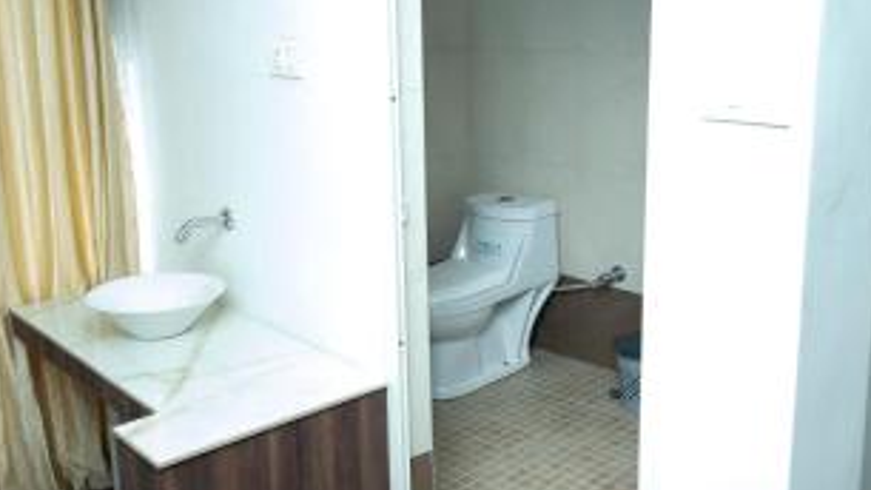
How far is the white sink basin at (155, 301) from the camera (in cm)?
266.8
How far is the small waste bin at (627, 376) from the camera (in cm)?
344.9
